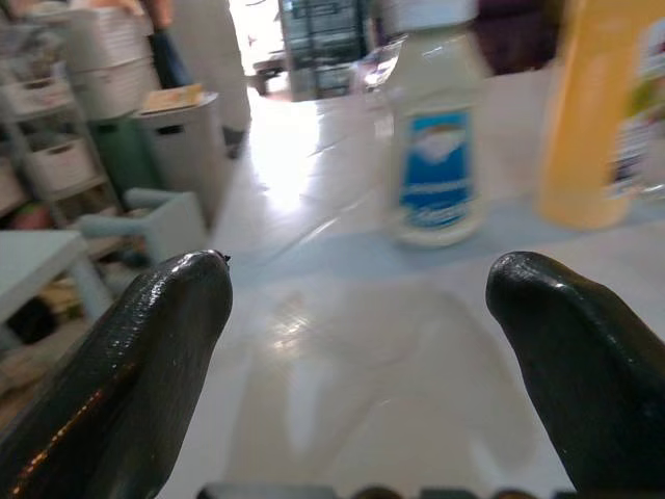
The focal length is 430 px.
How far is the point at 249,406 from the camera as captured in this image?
0.174 m

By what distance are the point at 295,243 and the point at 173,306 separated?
0.703 ft

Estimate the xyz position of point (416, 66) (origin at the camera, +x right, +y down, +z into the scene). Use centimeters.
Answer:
(4.0, -9.0, 21.1)

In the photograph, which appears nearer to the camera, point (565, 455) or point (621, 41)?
point (565, 455)

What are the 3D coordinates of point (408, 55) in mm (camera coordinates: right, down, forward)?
(36, -94, 209)

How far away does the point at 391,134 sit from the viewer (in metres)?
0.228

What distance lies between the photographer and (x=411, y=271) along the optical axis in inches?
9.54

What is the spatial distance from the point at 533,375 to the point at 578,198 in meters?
0.202

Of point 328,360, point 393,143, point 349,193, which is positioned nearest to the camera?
point 328,360

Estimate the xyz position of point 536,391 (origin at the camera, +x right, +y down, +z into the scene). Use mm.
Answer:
(41, 29, 86)

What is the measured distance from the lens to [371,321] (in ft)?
0.688

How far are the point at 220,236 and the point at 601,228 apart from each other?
0.824ft

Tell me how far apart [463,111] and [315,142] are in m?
0.283

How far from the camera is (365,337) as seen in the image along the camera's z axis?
20.1cm

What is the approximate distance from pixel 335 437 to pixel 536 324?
10.0 centimetres

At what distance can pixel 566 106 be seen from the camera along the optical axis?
234mm

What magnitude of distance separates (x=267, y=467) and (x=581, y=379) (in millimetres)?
117

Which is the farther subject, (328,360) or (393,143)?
(393,143)

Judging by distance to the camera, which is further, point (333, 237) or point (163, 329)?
point (333, 237)

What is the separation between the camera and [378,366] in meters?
0.184

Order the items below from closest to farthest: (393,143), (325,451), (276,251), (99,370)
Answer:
(99,370), (325,451), (393,143), (276,251)

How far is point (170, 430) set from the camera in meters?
0.073

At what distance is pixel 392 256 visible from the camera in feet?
0.845
